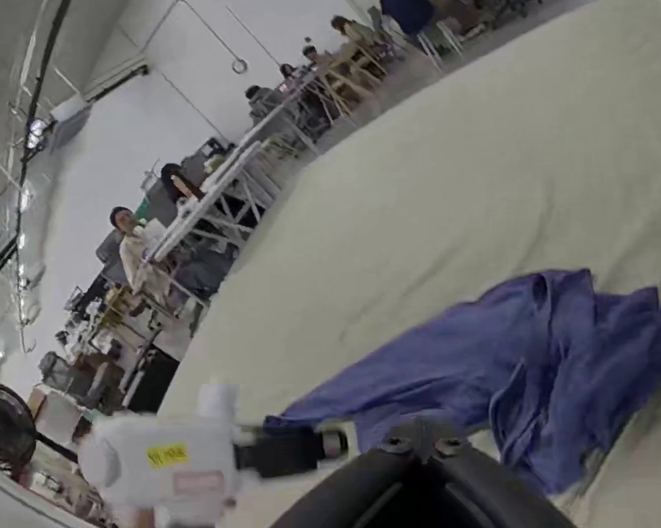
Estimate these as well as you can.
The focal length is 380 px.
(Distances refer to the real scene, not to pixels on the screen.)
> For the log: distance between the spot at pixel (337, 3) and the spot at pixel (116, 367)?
684 centimetres
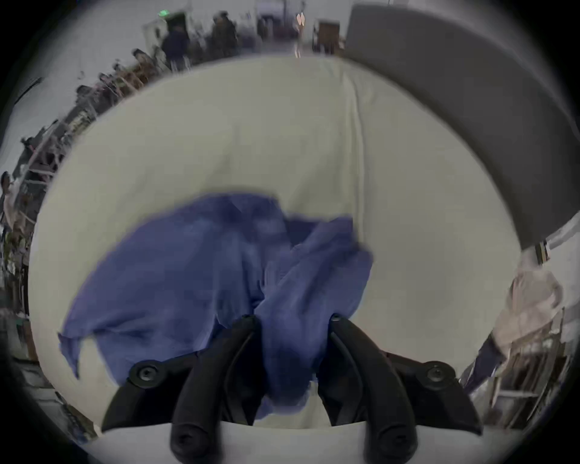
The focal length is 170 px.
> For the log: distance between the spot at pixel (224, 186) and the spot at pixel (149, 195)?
13 centimetres
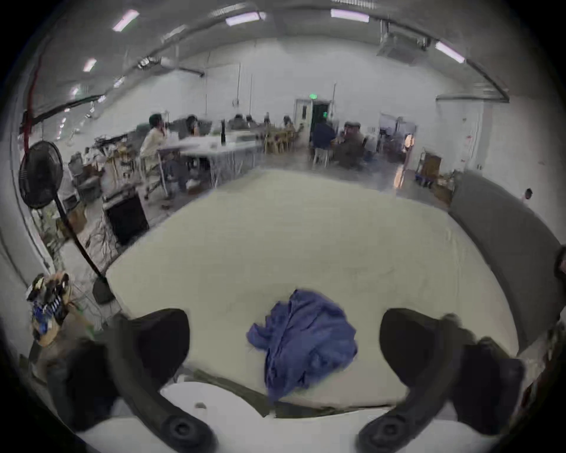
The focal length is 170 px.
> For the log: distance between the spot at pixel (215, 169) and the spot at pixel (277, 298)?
133 centimetres
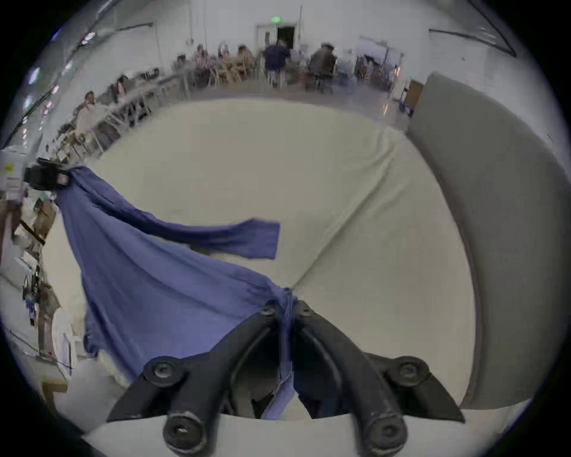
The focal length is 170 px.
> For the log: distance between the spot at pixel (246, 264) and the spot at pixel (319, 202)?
24 centimetres
